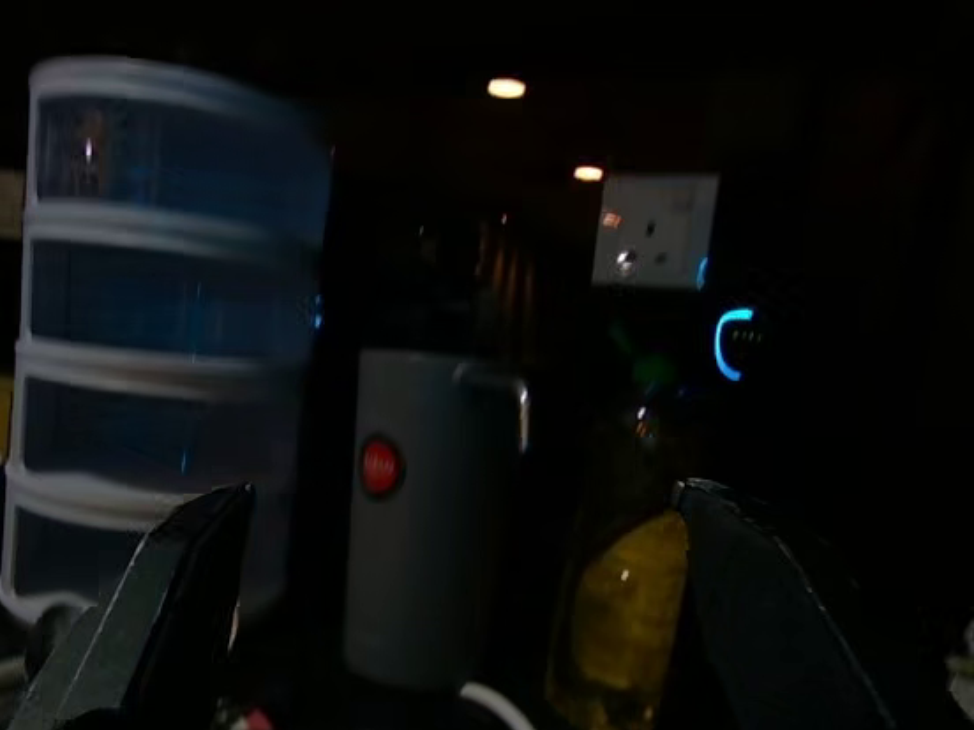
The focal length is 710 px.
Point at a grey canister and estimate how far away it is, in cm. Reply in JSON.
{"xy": [442, 418], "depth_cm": 48.5}
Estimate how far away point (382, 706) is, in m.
0.488
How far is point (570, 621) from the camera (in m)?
0.519
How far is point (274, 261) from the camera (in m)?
0.537
